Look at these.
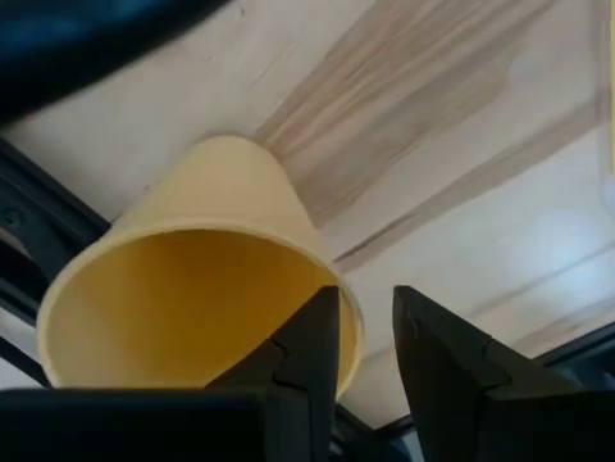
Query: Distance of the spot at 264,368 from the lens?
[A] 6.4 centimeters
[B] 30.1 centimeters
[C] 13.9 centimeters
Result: A
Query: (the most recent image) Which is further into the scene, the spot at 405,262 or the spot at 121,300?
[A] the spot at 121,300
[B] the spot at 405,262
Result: B
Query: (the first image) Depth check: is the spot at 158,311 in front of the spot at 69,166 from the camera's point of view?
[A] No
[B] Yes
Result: B
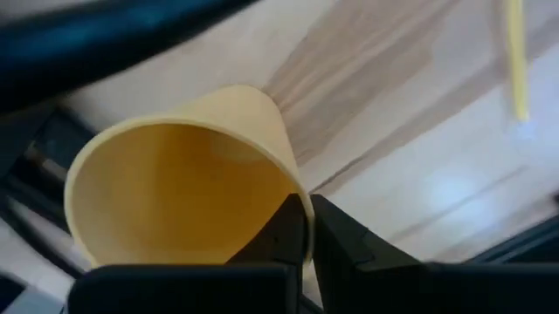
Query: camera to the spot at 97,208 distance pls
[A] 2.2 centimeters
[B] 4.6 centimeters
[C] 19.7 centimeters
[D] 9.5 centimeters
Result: D
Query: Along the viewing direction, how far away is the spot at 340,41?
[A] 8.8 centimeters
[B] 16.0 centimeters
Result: B
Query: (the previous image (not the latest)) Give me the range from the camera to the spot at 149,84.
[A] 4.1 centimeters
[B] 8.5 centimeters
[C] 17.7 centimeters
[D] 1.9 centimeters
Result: C
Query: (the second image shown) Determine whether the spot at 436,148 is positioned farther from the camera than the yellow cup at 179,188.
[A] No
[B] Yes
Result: B
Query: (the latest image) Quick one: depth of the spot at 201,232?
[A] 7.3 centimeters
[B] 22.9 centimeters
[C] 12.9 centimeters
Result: C
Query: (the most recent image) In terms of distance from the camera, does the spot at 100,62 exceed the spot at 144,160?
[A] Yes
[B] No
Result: A
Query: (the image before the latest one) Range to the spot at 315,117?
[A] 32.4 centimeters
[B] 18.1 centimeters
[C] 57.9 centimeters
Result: B
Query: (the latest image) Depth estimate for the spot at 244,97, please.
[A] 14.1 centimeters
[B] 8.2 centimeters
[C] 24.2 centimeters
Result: A
